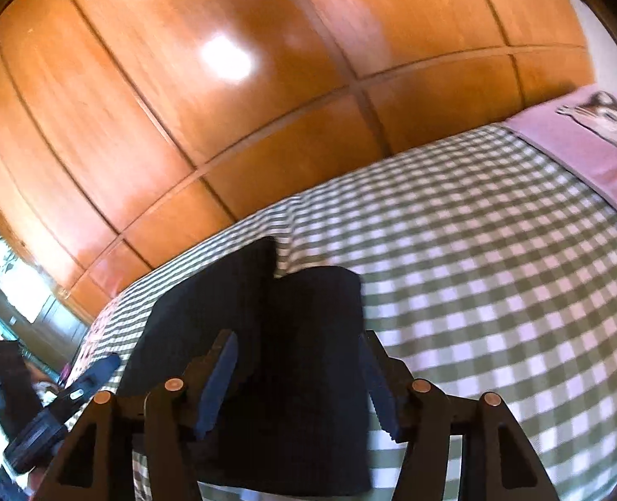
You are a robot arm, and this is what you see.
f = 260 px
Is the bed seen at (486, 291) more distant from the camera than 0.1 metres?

Yes.

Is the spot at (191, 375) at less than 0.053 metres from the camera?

No.

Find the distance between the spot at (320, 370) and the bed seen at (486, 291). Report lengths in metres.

0.162 metres.

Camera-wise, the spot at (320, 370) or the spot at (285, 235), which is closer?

The spot at (320, 370).

